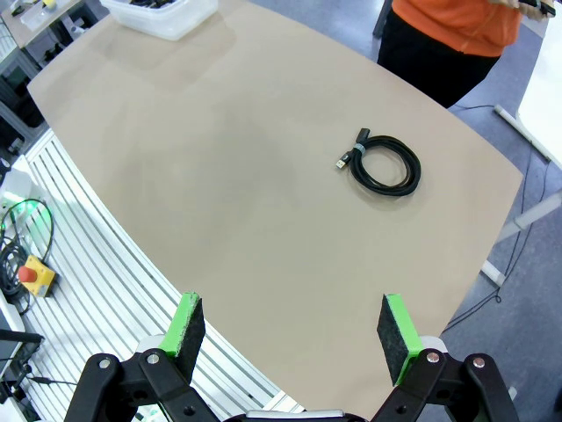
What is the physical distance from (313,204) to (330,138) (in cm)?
13.2

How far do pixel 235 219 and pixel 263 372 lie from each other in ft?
0.802

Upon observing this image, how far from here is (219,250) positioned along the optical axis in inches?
19.73

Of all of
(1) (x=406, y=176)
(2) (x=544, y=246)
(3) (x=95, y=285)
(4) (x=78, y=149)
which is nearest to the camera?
(1) (x=406, y=176)

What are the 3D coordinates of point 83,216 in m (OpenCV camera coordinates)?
(-0.499, -0.003, 0.697)

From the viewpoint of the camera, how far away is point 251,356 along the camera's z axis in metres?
0.444

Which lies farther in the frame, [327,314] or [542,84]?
[542,84]

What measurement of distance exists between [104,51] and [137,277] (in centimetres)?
61.3

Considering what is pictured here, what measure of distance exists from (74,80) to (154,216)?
0.516m

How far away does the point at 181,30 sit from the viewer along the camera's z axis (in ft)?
2.145

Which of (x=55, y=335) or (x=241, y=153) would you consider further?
(x=55, y=335)

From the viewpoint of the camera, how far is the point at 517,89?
1.665 meters

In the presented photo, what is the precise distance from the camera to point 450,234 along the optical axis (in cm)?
49.1

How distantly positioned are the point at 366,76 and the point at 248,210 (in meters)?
0.376

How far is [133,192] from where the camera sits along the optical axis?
1.788ft

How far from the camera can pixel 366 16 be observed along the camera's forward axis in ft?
6.415

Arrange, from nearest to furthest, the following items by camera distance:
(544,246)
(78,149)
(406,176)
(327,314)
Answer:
(327,314) < (406,176) < (78,149) < (544,246)

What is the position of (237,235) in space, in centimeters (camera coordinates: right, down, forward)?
(-7.3, 2.8, 50.9)

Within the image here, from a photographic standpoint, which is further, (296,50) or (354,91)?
(296,50)

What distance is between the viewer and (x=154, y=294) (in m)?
0.627

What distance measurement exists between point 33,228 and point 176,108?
547 millimetres

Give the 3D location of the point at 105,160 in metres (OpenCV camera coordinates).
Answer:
(-0.358, -0.116, 0.573)

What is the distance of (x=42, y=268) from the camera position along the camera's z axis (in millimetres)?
601
